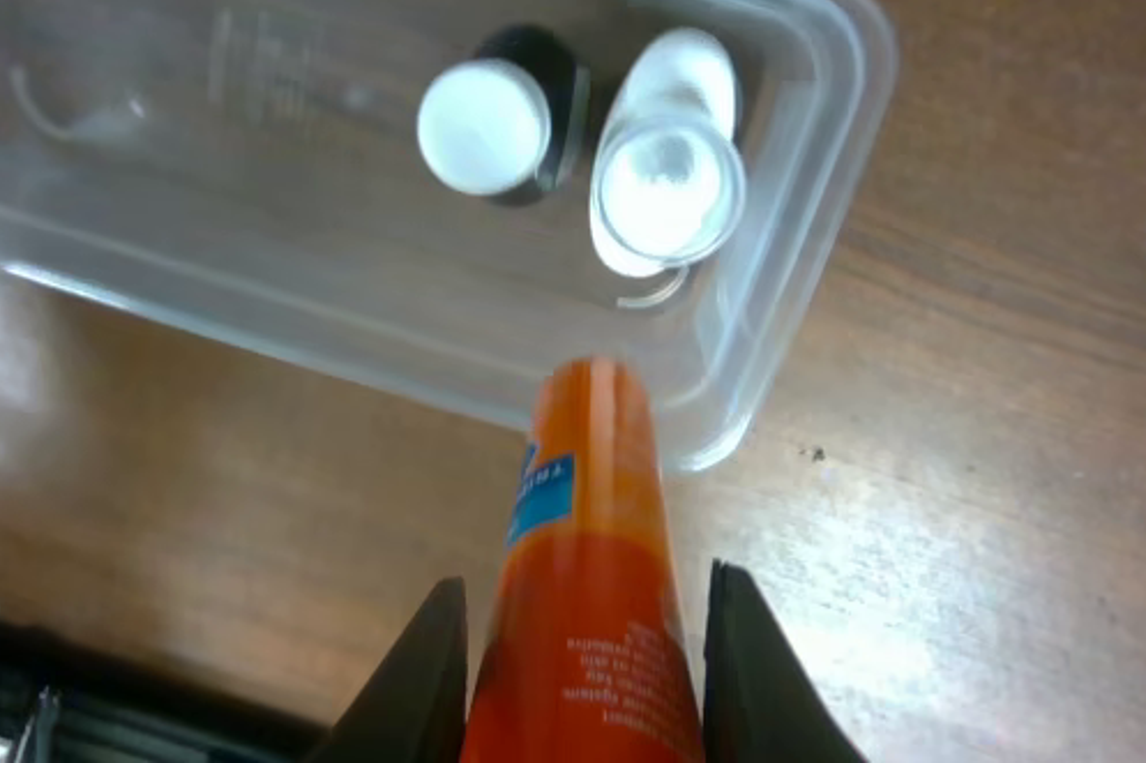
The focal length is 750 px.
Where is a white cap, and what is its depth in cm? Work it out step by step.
Location: (485, 127)
Endpoints: (484, 61), (484, 194)
Size in the image = 194 - 61 = 133 px
Actual size: about 3.0 cm
Distance from the camera = focal length * actual size / size in the image = 750 * 3.0 / 133 = 16.9 cm
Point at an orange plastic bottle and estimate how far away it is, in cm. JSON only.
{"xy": [582, 697], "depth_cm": 7.6}
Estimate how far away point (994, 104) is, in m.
0.265
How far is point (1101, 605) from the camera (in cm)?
32.5
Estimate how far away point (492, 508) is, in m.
0.346
